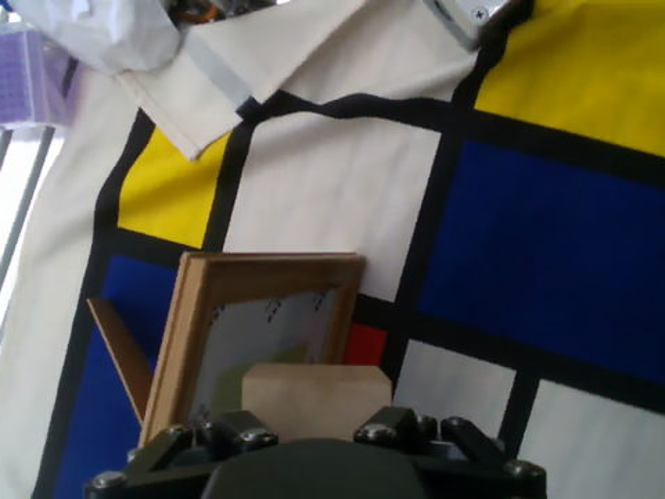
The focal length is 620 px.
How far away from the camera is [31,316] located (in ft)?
1.99

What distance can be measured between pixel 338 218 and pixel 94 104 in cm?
25.1

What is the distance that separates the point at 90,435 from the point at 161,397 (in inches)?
12.76

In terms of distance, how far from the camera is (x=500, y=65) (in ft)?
1.76

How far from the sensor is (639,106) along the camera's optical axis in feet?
1.74

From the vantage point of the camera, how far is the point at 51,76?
56.6cm

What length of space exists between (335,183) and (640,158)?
260 millimetres

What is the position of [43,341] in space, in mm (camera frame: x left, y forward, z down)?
(280, 608, 89)

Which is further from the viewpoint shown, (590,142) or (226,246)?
(226,246)

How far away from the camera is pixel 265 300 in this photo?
0.42m

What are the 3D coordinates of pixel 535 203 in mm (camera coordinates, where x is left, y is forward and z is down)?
(-176, 546, -40)

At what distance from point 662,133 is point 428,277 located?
0.753ft

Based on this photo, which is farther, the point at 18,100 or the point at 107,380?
the point at 107,380

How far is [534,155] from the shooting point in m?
0.54

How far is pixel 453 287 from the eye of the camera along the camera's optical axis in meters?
0.56

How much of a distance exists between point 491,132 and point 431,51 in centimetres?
8.7

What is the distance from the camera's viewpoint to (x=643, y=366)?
54.5 centimetres

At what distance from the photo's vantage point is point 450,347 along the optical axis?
0.56 meters

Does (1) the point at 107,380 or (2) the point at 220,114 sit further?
(1) the point at 107,380

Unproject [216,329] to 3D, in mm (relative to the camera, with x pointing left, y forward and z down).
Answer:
(67, 364, 46)

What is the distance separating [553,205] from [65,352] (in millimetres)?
474
